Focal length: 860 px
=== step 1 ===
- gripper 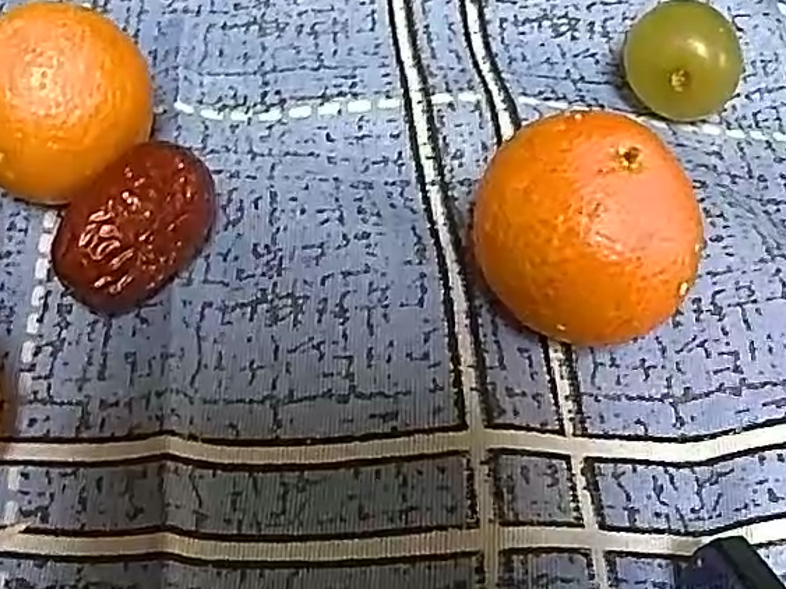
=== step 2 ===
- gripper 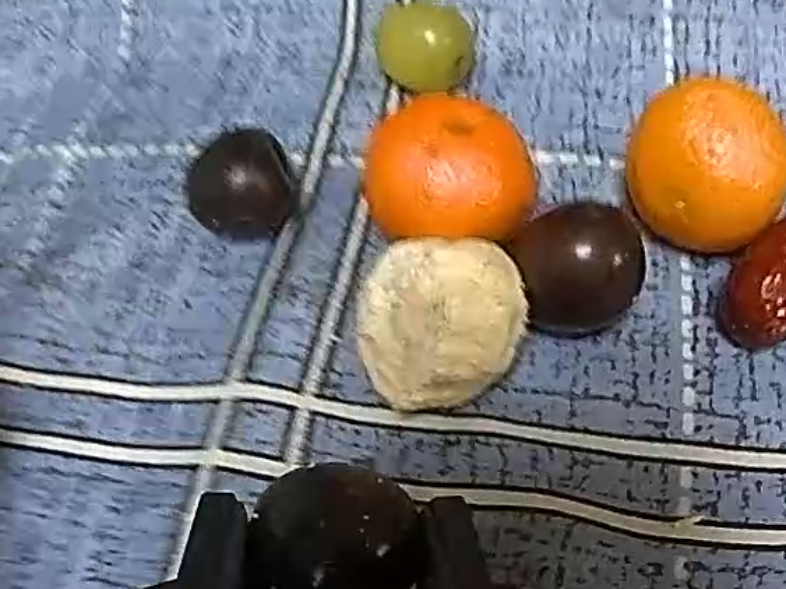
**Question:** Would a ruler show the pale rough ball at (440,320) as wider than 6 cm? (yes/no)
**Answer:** No.

